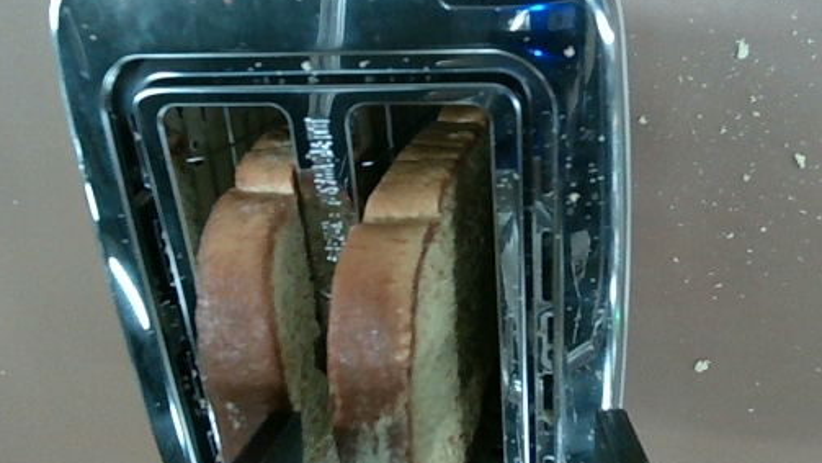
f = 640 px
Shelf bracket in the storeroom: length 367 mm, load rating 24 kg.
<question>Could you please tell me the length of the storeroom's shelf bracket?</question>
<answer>The shelf bracket is 367 mm long.</answer>
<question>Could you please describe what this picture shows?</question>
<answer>A shiny toaster with slices of bread in its two slots sits on a plain brownish surface scattered with crumbs, seen from above.</answer>
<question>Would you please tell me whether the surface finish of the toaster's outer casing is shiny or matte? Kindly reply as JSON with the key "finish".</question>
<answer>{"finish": "shiny"}</answer>
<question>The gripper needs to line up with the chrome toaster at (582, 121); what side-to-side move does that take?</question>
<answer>Right by 32 mm.</answer>
